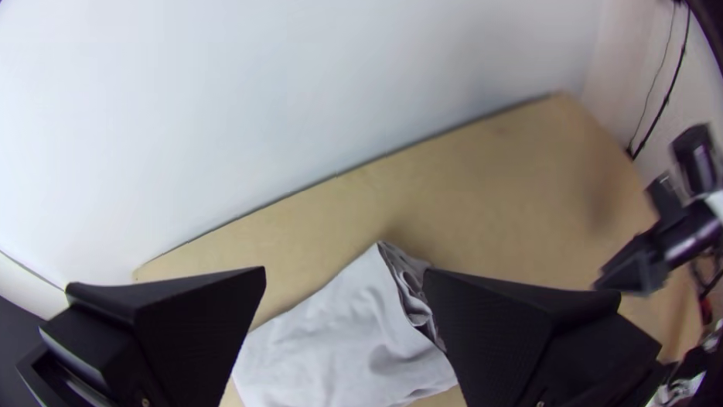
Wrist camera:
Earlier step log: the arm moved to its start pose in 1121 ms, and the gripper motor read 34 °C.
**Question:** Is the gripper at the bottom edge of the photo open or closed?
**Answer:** The gripper is open, with a wide gap between its two black fingers.

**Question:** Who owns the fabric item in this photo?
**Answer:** The photo can't show who owns it.

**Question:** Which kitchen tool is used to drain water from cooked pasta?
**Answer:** A colander

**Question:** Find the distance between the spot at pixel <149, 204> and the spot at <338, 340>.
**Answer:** Looks like 0.402 m.

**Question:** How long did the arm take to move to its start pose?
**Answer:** 1121 ms

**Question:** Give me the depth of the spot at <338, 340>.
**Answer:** Roughly 0.330 m from the viewpoint.

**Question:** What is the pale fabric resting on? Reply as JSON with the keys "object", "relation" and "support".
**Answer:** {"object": "pale fabric", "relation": "on", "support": "tan tabletop"}

